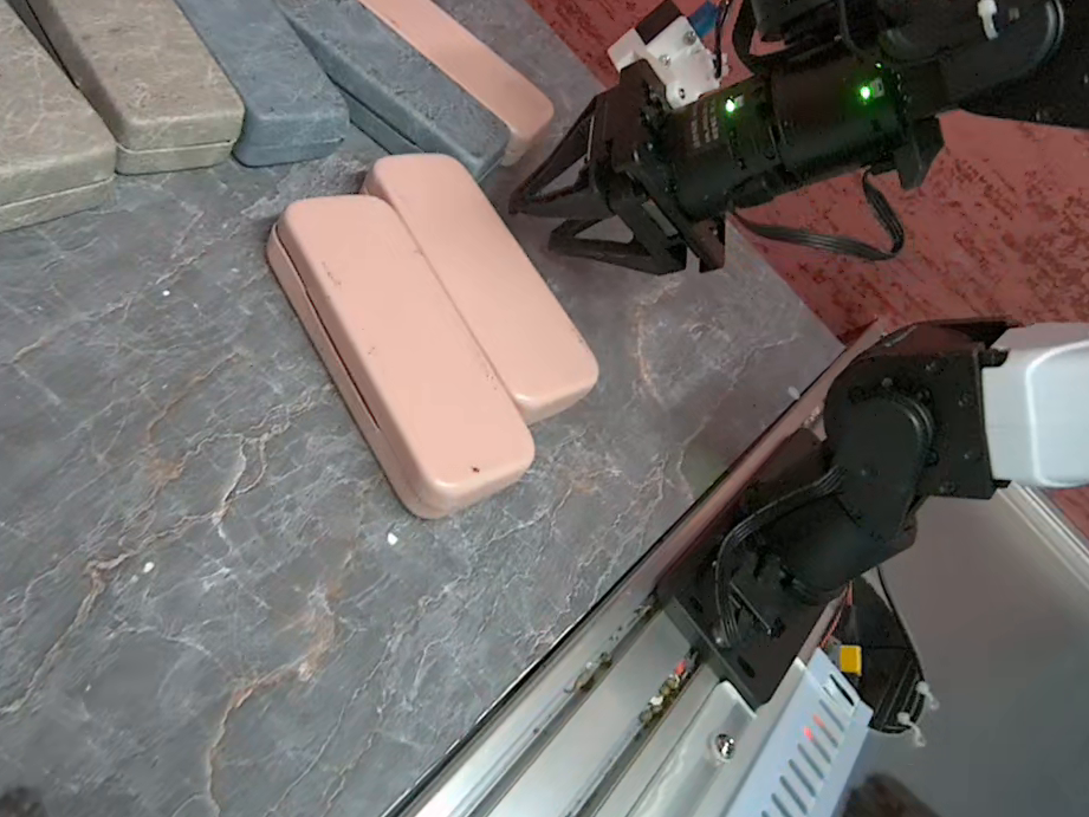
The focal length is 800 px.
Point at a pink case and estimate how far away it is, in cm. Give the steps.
Pixel: (423, 393)
Endpoints: (311, 199), (483, 497)
Apparent size = sqrt((483 - 311)^2 + (497 - 199)^2) = 344 px
True size: about 16.4 cm
Depth = focal length * true size / apparent size = 800 * 16.4 / 344 = 38.1 cm
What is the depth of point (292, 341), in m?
0.388
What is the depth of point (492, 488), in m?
0.362
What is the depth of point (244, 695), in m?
0.285
